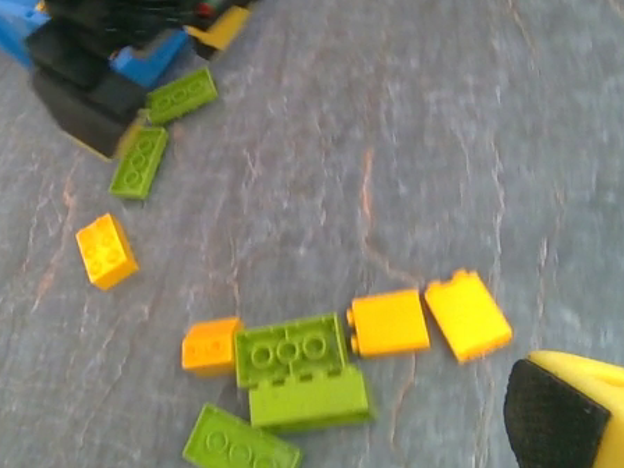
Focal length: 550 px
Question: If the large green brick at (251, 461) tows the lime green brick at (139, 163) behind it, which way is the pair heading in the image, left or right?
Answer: Right.

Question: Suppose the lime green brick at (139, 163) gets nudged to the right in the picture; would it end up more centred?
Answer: Yes.

